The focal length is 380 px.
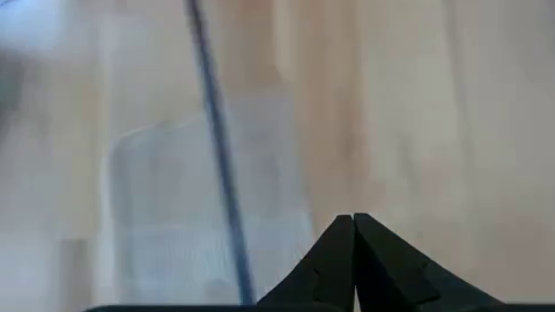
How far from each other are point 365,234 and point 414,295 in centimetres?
2.9

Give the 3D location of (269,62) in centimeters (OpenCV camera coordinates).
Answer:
(-0.3, -4.9, 20.3)

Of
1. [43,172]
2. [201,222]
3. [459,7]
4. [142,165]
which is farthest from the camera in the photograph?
[43,172]

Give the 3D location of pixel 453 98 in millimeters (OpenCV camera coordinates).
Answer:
(78, -25, 159)

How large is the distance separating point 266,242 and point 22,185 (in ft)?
0.63

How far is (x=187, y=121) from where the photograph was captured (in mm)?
221

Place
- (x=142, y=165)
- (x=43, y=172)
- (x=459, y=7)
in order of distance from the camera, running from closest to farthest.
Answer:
(x=459, y=7) < (x=142, y=165) < (x=43, y=172)

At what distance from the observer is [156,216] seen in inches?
8.69

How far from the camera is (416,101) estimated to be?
6.51 inches

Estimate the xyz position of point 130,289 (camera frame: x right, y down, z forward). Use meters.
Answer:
(-0.084, 0.077, 0.222)

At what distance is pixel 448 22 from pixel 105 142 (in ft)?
0.69

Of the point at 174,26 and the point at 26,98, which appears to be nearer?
the point at 174,26

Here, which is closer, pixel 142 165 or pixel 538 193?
pixel 538 193

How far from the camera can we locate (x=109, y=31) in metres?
0.26

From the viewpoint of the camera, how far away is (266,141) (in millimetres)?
197

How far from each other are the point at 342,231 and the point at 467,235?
87 millimetres

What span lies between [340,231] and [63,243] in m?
0.22

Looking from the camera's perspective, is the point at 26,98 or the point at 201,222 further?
the point at 26,98

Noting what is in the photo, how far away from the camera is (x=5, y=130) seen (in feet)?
0.96

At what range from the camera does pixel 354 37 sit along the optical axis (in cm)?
18.3

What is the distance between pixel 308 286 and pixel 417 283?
0.02 meters

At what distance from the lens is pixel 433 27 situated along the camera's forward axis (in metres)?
0.17

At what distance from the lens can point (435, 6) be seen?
16.8cm
